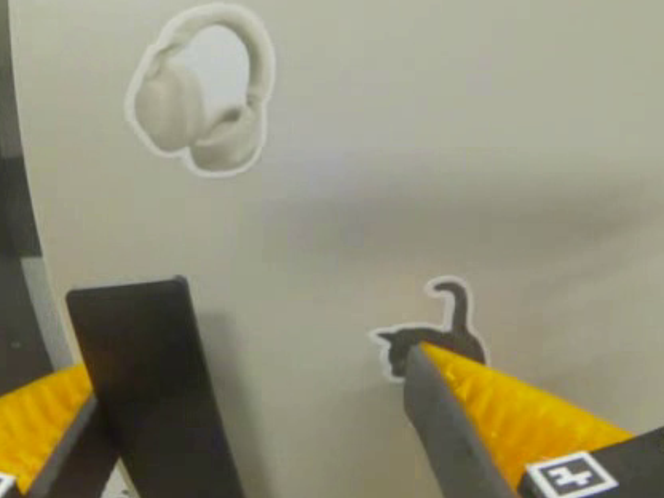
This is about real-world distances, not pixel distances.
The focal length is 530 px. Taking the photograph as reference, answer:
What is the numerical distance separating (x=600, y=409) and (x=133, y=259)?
0.183 meters

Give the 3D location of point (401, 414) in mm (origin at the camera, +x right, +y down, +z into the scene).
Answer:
(24, 64, 164)

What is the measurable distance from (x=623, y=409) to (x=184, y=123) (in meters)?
0.205

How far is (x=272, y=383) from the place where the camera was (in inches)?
6.11

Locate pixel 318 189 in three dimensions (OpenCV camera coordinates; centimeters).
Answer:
(-0.4, -1.9, 14.2)

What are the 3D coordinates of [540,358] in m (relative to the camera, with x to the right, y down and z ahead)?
(0.072, 0.046, 0.166)

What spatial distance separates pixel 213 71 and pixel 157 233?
0.055 m

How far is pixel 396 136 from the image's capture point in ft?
0.464

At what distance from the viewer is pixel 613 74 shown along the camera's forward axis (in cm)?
14.6

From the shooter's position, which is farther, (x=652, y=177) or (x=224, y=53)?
(x=652, y=177)

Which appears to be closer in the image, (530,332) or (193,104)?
(193,104)

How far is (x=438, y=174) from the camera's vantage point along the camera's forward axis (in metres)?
0.146

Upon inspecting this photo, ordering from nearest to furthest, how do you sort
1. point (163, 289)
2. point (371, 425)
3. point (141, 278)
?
point (163, 289) → point (141, 278) → point (371, 425)

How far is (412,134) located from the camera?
0.466ft

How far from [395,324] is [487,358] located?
3.7 centimetres

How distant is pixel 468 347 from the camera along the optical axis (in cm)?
16.1

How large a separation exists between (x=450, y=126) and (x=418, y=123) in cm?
1.0

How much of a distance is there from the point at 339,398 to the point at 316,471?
3.7cm

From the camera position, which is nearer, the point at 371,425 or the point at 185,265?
the point at 185,265

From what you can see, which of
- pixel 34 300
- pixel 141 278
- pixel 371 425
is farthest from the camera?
pixel 34 300

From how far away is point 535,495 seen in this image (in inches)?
3.14

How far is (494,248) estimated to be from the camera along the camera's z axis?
0.153m

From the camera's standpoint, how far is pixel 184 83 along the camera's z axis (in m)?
0.130
